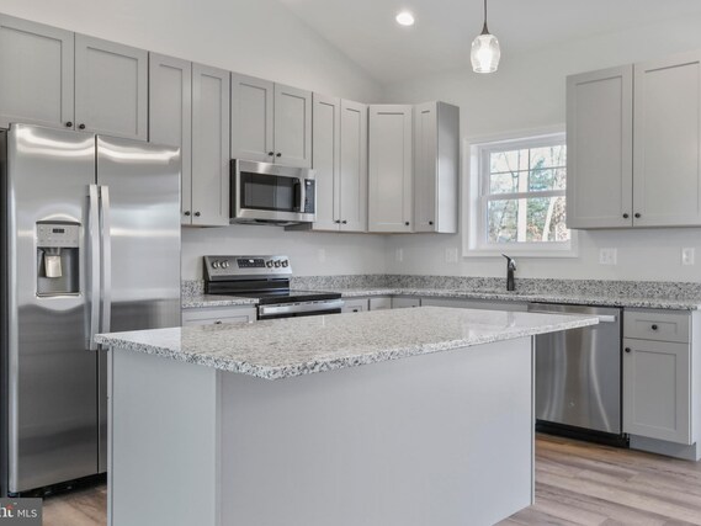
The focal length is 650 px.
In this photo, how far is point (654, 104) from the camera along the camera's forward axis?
3.80 m

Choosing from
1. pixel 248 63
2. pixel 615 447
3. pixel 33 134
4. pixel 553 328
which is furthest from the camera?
pixel 248 63

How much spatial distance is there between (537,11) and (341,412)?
11.0 ft

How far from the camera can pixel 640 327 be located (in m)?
3.69

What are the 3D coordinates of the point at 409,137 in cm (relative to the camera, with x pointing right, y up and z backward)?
(46, 97, -503)

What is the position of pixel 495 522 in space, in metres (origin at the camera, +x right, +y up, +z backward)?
(0.56, -0.99, -2.49)

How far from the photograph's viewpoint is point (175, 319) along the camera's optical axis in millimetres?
3393

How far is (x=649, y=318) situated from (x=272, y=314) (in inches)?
85.4

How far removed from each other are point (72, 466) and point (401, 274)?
3.17 m

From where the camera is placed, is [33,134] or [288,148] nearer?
[33,134]

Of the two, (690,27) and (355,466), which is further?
(690,27)

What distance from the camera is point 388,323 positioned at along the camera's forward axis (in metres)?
2.31

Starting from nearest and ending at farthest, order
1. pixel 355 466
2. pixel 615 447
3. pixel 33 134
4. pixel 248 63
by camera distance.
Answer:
pixel 355 466 < pixel 33 134 < pixel 615 447 < pixel 248 63

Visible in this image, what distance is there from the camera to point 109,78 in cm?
354

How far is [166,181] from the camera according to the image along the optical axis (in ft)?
11.1

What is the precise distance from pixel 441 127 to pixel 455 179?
1.40 ft

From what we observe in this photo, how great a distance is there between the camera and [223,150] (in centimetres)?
409

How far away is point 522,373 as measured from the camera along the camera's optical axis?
8.56 feet

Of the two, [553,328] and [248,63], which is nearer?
[553,328]

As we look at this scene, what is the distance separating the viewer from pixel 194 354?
1.56m

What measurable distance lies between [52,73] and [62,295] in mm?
1171

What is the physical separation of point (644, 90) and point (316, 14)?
94.0 inches

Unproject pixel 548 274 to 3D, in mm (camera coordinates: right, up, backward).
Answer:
(1410, -79, -4627)
